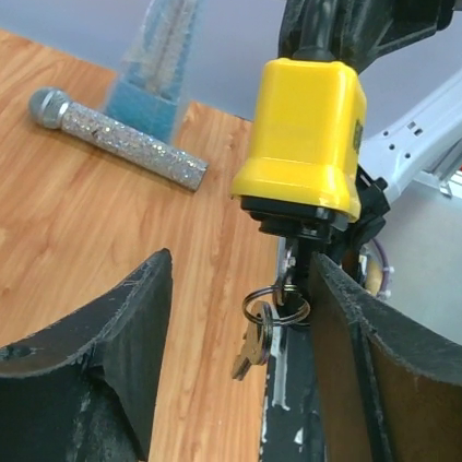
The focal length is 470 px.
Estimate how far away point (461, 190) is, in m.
0.84
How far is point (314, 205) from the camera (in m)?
0.10
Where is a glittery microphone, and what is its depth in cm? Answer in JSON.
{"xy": [57, 113], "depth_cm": 57.0}
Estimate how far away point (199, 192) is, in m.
0.61
